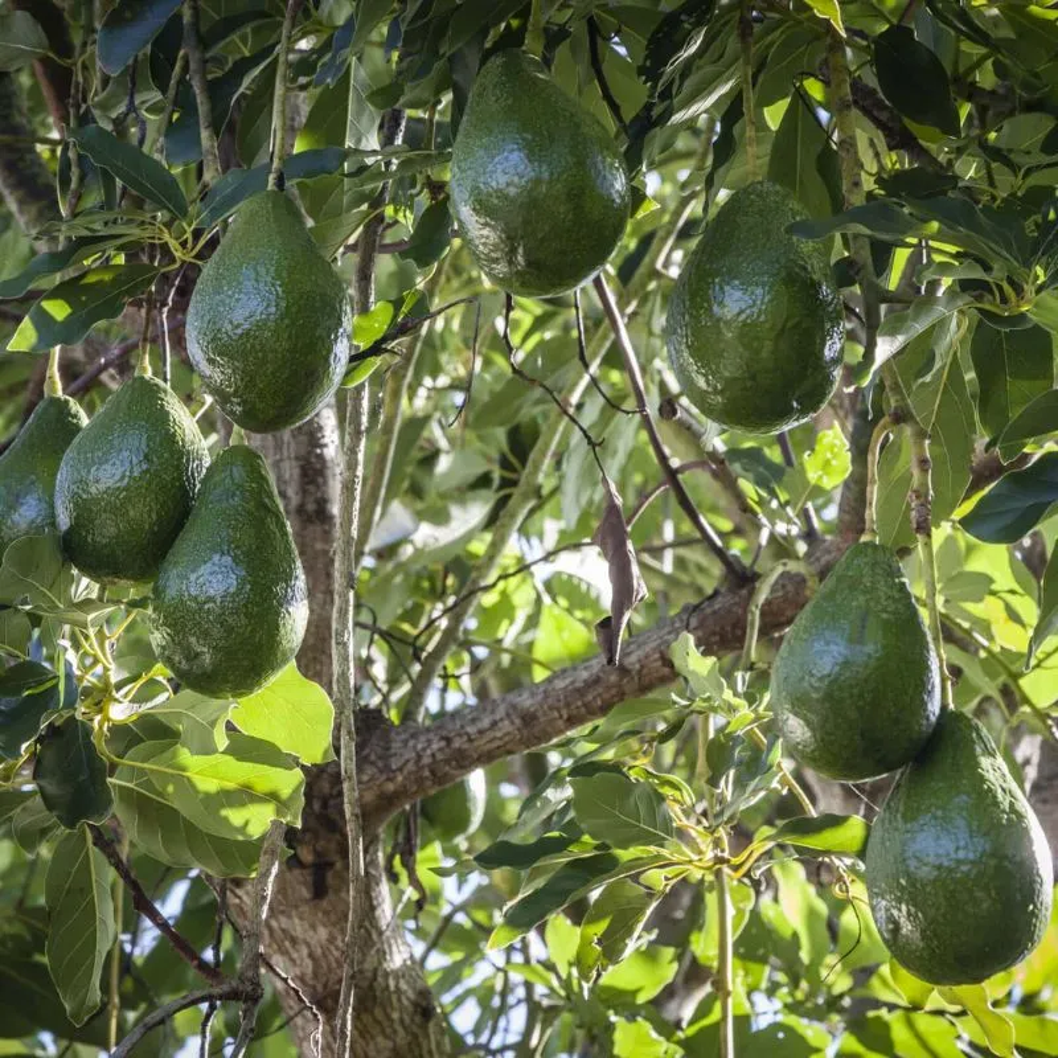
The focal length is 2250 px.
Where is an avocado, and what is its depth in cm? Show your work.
Location: (230, 585)
Opposite edges: (220, 696), (244, 445)
Size in the image = sqrt((244 - 220)^2 + (696 - 445)^2) = 252 px
Real size: about 11.5 cm
Depth = focal length * real size / size in the image = 2250 * 11.5 / 252 = 102.7 cm
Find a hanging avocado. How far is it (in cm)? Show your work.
Location: (755, 318)
Opposite edges: (755, 185), (758, 431)
Size in the image = sqrt((758 - 755)^2 + (431 - 185)^2) = 246 px
Real size: about 10.9 cm
Depth = focal length * real size / size in the image = 2250 * 10.9 / 246 = 99.7 cm
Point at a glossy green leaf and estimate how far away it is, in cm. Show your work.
Location: (80, 922)
Opposite edges: (80, 827), (80, 1022)
Size in the image = 1022 - 827 = 195 px
Real size: about 10.9 cm
Depth = focal length * real size / size in the image = 2250 * 10.9 / 195 = 125.8 cm
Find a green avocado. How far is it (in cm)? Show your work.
Location: (959, 861)
Opposite edges: (951, 710), (962, 983)
Size in the image = sqrt((962 - 951)^2 + (983 - 710)^2) = 273 px
Real size: about 11.7 cm
Depth = focal length * real size / size in the image = 2250 * 11.7 / 273 = 96.4 cm
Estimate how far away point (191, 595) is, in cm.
101.4
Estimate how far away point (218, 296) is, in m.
1.010
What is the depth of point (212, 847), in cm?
121.0
